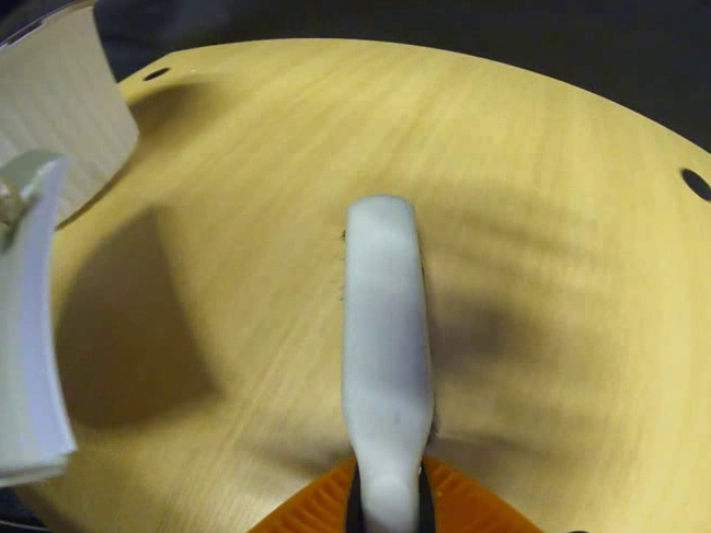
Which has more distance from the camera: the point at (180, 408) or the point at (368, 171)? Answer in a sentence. Of the point at (368, 171) and the point at (180, 408), the camera is farther from the point at (368, 171).
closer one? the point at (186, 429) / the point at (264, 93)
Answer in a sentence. In the depth comparison of the point at (186, 429) and the point at (264, 93), the closer one is the point at (186, 429).
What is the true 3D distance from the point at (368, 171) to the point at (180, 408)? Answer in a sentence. The point at (180, 408) lies at a distance from the point at (368, 171) of about 9.0 in.
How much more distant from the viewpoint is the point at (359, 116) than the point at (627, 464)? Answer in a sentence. The range offset of the point at (359, 116) beyond the point at (627, 464) is 6.7 in.
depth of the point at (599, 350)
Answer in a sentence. From the viewpoint of this photo, the point at (599, 350) is 6.9 in away.
